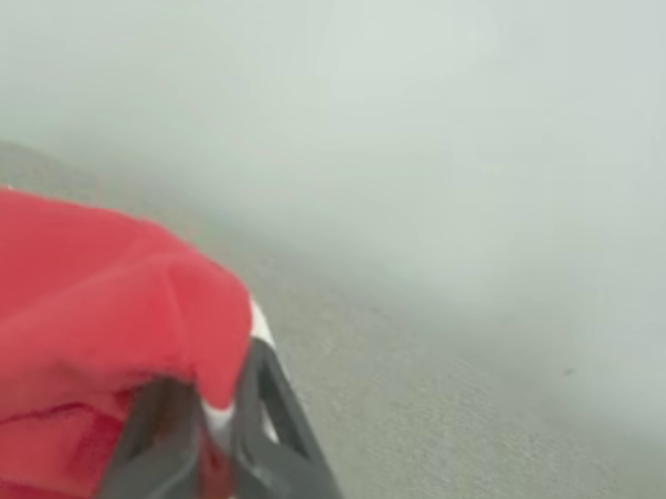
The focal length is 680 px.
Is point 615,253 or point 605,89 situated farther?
point 615,253

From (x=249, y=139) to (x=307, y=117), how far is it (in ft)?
0.154

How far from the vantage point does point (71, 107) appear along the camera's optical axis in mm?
508

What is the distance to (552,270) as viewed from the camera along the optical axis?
1.867 ft

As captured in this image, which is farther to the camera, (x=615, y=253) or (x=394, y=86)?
(x=615, y=253)

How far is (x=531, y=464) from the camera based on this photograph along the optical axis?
0.437 m

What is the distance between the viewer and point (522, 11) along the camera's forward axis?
451 millimetres

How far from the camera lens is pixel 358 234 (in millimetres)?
561

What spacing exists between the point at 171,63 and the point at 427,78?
0.173 m

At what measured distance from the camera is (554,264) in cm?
56.5

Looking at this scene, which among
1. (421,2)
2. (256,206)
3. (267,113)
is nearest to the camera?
(421,2)

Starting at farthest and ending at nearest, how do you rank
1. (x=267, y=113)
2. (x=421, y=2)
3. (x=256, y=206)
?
(x=256, y=206) > (x=267, y=113) > (x=421, y=2)

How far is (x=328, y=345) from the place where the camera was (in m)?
0.406

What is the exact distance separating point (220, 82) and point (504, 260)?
10.14 inches

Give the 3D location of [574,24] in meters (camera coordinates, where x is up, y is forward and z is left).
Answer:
(0.131, 0.453, -0.139)

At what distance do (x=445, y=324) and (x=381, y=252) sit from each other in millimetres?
96

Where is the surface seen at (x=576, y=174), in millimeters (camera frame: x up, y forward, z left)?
(49, 515, -163)

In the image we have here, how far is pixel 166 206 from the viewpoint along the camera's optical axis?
0.554 m

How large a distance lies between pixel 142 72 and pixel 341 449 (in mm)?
304

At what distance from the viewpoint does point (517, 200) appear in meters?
0.531

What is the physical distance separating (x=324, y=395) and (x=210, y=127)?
23.6 centimetres

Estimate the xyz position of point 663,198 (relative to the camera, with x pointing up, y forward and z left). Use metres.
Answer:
(0.033, 0.521, -0.222)

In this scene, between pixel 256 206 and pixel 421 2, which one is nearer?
pixel 421 2
